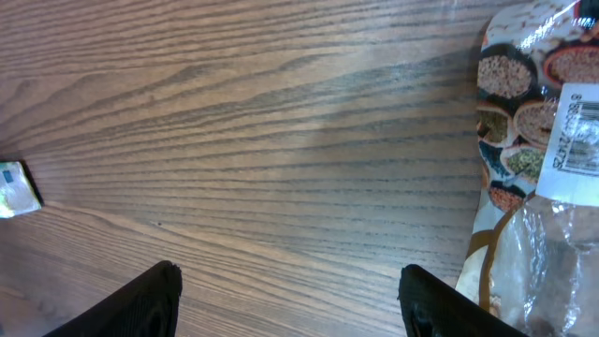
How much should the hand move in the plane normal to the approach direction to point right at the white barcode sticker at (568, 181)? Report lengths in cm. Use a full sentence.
The alignment correction needed for the white barcode sticker at (568, 181) in the gripper's frame is 9.2 centimeters right and 2.5 centimeters up.
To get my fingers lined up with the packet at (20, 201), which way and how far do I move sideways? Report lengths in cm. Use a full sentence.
The left/right gap between the gripper fingers and the packet at (20, 201) measures 27.7 centimeters left.
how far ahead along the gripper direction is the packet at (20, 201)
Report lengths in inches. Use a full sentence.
The forward distance from the fingertips along the gripper's axis to the packet at (20, 201) is 7.2 inches.
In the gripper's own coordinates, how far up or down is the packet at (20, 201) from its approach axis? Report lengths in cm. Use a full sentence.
The up/down offset of the packet at (20, 201) from the tool axis, in the tool frame, is 8.4 centimeters down.
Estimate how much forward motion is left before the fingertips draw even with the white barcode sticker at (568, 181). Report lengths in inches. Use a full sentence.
Ignoring sideways offset, the white barcode sticker at (568, 181) is ahead of the fingertips along the gripper's pointing direction by 0.7 inches.
